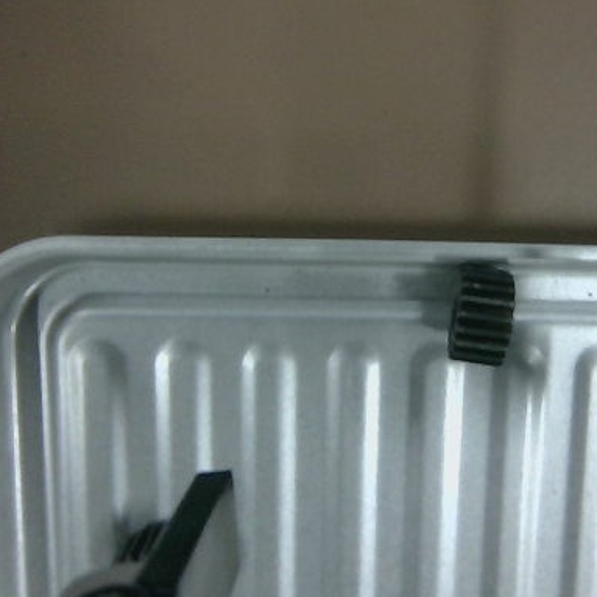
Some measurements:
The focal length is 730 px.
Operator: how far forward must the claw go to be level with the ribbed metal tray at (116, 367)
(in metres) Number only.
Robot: 0.015
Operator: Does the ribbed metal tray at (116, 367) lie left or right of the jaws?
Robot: left
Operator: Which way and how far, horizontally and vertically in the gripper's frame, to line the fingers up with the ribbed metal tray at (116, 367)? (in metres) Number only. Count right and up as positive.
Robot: (-0.079, 0.022)
